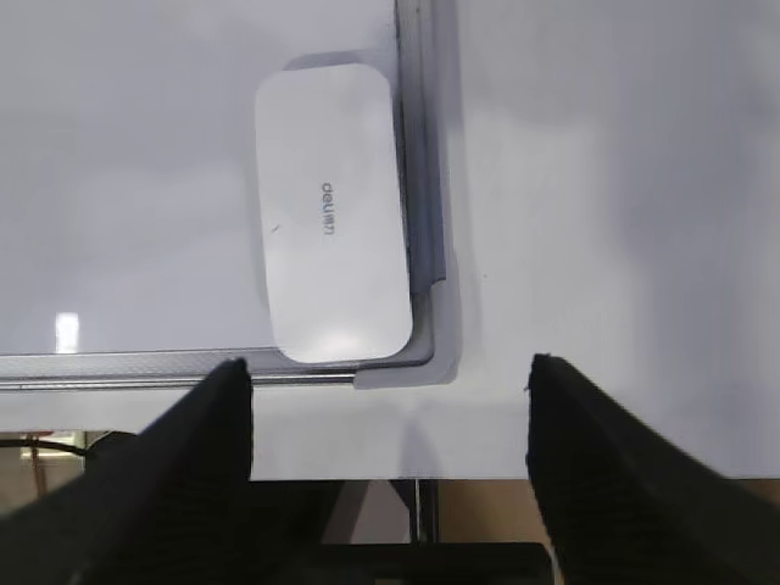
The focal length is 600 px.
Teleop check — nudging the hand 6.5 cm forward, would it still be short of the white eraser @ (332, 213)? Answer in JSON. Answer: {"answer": true}
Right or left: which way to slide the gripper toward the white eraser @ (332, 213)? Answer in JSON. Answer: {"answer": "left"}
